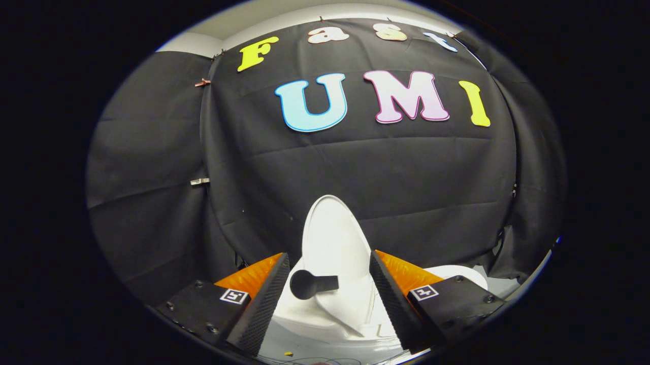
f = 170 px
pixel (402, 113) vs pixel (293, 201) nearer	pixel (402, 113)
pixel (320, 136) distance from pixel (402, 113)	14.9 inches
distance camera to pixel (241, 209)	32.2 inches
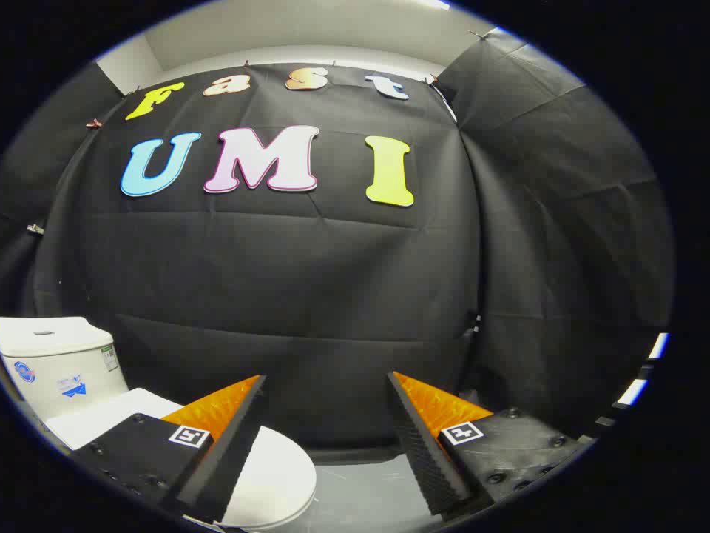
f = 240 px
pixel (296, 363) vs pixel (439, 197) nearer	pixel (296, 363)
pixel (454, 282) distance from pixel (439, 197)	13.2 inches
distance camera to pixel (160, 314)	21.0 inches
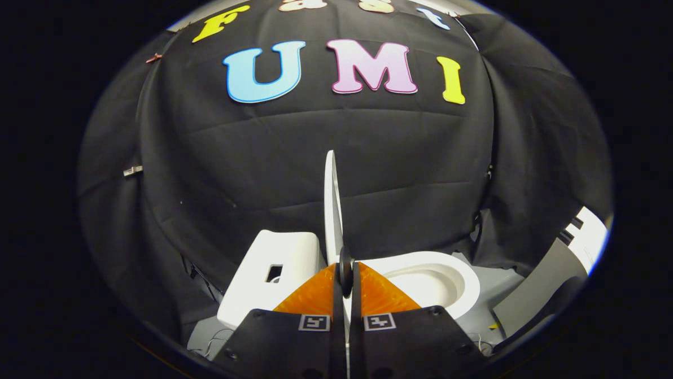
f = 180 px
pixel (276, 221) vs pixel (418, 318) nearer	pixel (418, 318)
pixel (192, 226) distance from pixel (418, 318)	38.2 inches
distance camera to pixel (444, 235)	38.0 inches
